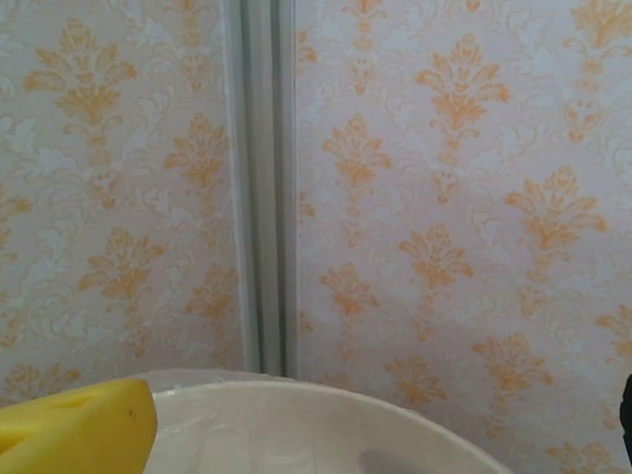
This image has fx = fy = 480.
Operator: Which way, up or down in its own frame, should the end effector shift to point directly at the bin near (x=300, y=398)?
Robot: down
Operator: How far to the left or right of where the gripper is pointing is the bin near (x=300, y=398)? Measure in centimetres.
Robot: left: 3.8
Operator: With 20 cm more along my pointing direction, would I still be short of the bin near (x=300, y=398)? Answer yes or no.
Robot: No.
